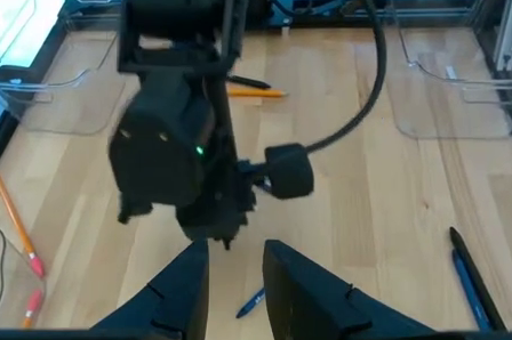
Question for the scene: gripper goes 0.1 metres ahead in its facing direction — is the pencil @ x=37, y=265 still beyond it?
(A) Yes
(B) No
Answer:
A
Quick one: fingertip distance to the black pen @ x=485, y=297?
(A) 0.652 metres
(B) 1.083 metres
(C) 0.392 metres
(D) 0.236 metres
Answer:
C
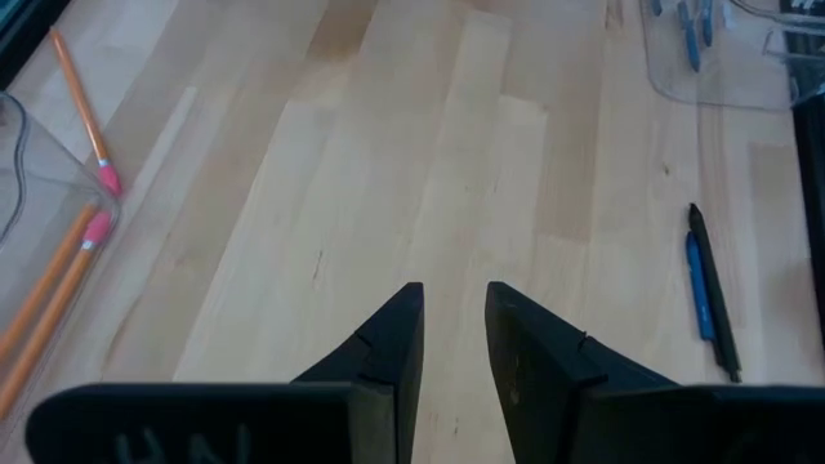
Question for the scene: gripper goes 0.09 metres ahead in its facing direction — is the orange pencil @ x=98, y=226 still beyond it?
(A) Yes
(B) No
Answer:
A
Quick one: fingertip distance to the long black pen @ x=723, y=343?
(A) 0.144 metres
(B) 0.308 metres
Answer:
B
